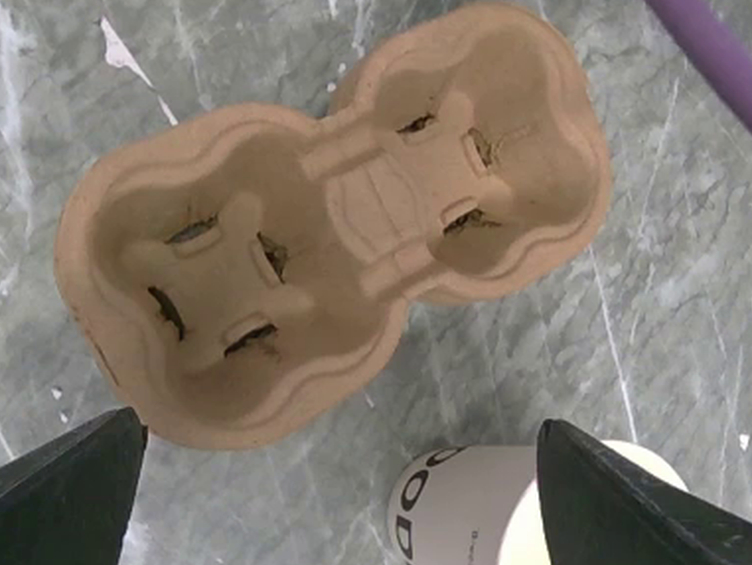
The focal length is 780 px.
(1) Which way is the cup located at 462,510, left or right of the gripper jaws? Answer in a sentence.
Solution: In this image, the cup located at 462,510 sits on the gripper's right.
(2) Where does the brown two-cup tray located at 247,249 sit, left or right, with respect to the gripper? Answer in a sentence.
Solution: From the hand's current position, the brown two-cup tray is to the left.
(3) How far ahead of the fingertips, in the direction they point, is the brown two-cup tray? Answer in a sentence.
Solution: Projected onto the approach axis, the distance from the fingertips to the brown two-cup tray comes to 13.4 cm.
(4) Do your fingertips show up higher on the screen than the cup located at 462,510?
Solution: Yes.
